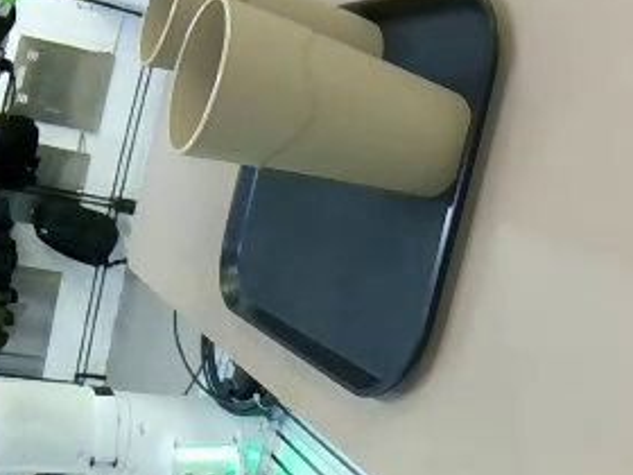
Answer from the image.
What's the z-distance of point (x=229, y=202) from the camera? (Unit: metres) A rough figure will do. The camera is 0.81 metres from point (x=229, y=202).
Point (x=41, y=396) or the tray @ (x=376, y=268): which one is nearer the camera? It's the tray @ (x=376, y=268).
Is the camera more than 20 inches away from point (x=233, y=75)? no
